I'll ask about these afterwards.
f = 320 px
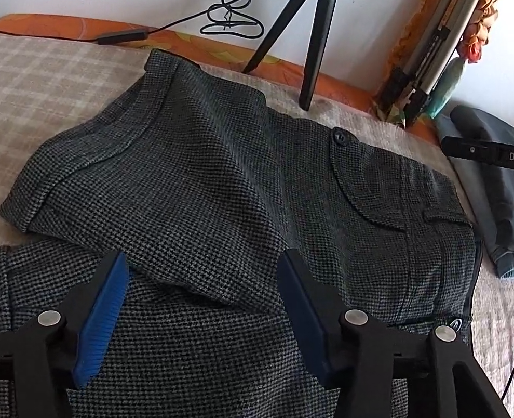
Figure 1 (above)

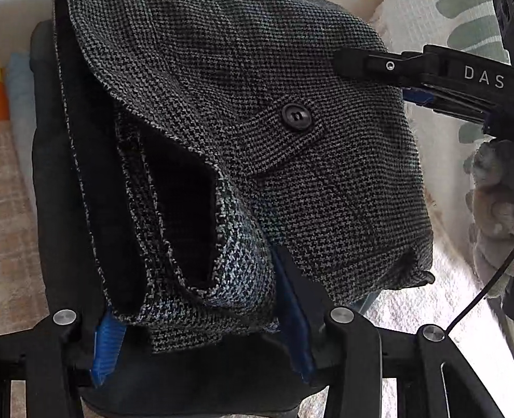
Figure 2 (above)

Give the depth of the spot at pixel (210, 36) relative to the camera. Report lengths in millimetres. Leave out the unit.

152

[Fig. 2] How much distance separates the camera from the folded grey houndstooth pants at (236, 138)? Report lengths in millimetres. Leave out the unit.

134

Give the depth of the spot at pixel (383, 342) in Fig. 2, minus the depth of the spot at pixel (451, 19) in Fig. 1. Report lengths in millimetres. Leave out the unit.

-234

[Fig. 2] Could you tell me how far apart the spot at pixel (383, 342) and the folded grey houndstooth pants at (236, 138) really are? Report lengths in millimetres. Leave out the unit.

98

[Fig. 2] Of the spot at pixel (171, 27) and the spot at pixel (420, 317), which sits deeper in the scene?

spot at pixel (420, 317)

